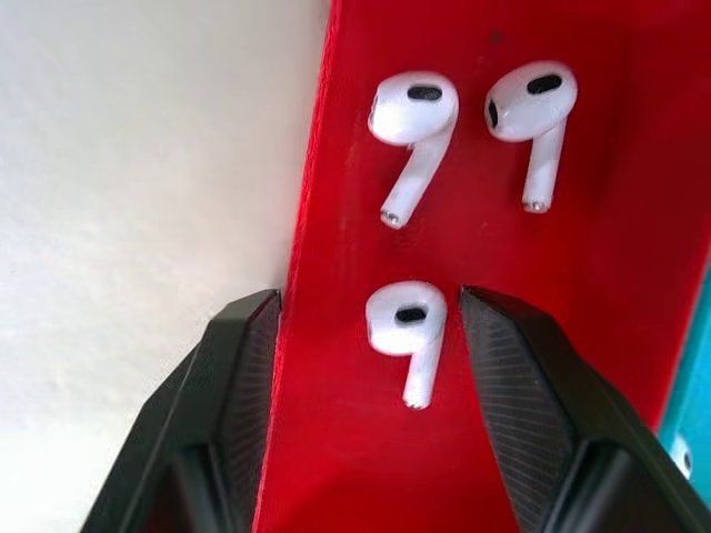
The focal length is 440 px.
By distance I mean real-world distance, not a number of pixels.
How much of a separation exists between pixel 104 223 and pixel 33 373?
4.4 cm

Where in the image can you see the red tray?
(622, 366)

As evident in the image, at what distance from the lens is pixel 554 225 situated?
114 millimetres

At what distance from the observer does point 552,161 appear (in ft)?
0.339

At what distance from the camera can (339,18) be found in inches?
3.77

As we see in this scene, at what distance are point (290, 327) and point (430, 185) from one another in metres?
0.050

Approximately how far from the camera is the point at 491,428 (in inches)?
3.25

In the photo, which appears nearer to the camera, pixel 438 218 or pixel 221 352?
pixel 221 352

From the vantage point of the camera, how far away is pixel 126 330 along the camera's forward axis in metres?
0.113

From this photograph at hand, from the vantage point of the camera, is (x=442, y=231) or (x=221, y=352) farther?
(x=442, y=231)

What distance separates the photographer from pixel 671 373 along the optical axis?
9.0cm

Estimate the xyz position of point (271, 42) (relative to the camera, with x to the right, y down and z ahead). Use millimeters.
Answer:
(-18, -53, 103)

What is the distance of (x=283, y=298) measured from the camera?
0.110 metres

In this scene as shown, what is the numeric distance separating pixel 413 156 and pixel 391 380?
5.8 cm

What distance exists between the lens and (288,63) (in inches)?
4.11

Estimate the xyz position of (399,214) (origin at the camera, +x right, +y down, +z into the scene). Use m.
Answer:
(0.011, -0.012, 0.100)

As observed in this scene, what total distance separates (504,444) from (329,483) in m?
0.057
